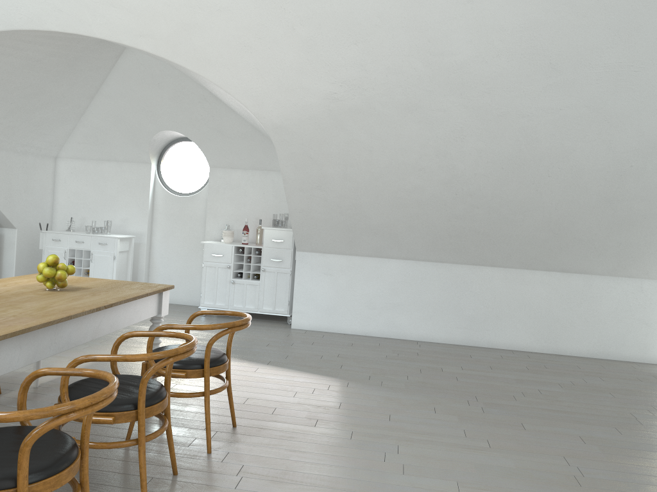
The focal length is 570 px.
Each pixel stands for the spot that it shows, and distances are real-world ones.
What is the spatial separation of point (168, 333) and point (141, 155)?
5.15 metres

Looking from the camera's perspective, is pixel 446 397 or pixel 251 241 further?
pixel 251 241

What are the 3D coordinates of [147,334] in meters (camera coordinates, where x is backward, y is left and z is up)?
(-2.88, 0.92, -0.53)

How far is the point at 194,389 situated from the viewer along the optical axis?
4.21 m

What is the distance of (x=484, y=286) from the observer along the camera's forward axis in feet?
20.9

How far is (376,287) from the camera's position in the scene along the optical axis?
6.52 metres

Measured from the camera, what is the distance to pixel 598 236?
5.65m

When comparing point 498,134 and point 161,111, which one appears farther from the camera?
point 161,111

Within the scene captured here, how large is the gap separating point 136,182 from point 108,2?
374 cm

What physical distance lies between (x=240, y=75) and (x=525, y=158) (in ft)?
8.22

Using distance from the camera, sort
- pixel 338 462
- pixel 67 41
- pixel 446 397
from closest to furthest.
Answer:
pixel 338 462 < pixel 446 397 < pixel 67 41

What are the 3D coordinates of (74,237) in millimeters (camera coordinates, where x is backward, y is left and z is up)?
(-7063, 3159, -112)

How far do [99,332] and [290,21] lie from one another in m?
2.49

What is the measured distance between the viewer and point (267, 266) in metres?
6.90

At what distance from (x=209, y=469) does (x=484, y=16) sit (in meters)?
3.30

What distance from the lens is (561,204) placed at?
532 cm

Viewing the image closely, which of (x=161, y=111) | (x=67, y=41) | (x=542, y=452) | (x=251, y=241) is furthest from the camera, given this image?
(x=251, y=241)

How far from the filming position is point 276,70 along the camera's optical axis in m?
4.48

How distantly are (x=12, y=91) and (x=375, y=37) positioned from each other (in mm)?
4107

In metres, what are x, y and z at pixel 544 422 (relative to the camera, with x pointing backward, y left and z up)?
(-4.03, -1.53, -1.37)

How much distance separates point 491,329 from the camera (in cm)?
636

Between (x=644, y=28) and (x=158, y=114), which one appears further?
(x=158, y=114)

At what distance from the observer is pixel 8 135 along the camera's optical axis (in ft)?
21.8
